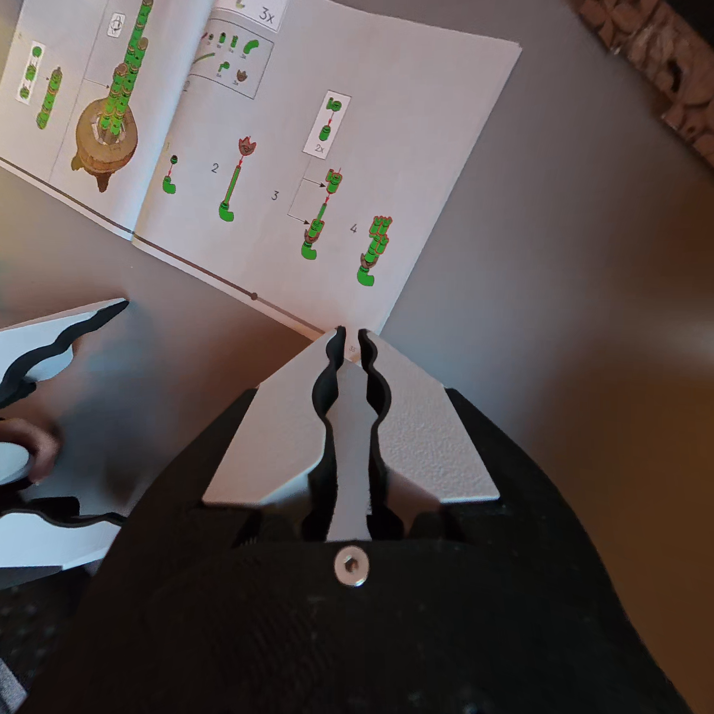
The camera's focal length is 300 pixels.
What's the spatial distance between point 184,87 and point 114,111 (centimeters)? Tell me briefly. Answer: The 3D distance between point 184,87 and point 114,111 comes to 7 cm.
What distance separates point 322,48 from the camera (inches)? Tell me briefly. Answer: Measured from the camera, point 322,48 is 7 in away.
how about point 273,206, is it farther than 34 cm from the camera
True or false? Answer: false
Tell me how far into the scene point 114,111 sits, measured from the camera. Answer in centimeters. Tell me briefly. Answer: The distance between the lens and point 114,111 is 21 cm.
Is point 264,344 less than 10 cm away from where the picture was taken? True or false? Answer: false
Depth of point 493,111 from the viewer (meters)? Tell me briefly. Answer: Point 493,111 is at a depth of 0.15 m.
